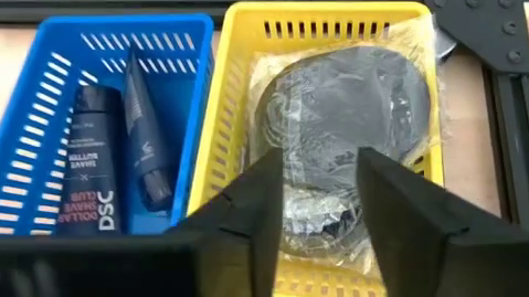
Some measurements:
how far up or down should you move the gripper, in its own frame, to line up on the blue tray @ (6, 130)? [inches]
down: 1.1
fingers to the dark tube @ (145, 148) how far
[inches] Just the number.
5.4
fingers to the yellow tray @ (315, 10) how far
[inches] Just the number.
4.7
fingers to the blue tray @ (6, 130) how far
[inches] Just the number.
7.3
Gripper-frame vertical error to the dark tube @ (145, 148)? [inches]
down: 1.8
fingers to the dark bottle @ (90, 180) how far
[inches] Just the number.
6.8
